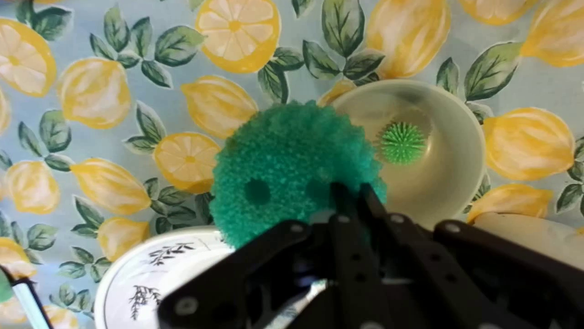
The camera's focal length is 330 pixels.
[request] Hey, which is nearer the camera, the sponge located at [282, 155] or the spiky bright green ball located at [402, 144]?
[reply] The sponge.
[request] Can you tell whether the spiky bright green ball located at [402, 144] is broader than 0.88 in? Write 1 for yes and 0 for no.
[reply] 1
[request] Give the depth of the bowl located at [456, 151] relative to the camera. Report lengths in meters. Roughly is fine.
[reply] 0.30 m.
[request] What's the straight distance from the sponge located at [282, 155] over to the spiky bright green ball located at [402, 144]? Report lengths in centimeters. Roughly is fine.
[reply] 19 cm.
